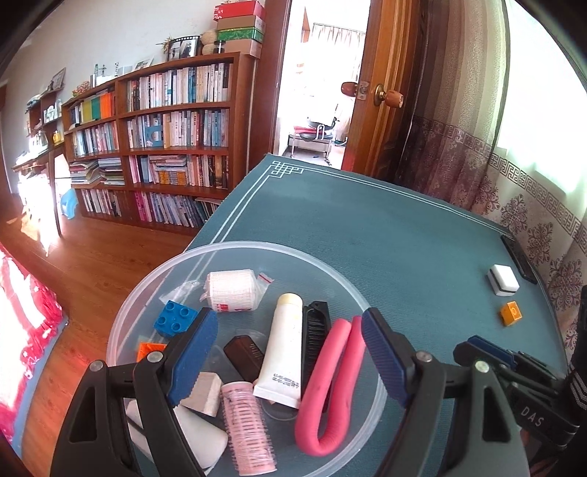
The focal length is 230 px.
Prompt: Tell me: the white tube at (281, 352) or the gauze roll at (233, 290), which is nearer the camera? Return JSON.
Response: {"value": "white tube"}

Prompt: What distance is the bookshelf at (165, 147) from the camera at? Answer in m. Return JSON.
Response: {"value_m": 1.052}

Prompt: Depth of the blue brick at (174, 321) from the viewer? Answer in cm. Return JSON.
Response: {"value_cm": 16.5}

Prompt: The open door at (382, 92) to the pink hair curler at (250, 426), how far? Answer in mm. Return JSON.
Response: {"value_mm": 709}

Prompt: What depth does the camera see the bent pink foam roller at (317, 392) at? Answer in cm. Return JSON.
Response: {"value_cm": 13.0}

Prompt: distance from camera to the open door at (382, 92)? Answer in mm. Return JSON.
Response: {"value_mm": 466}

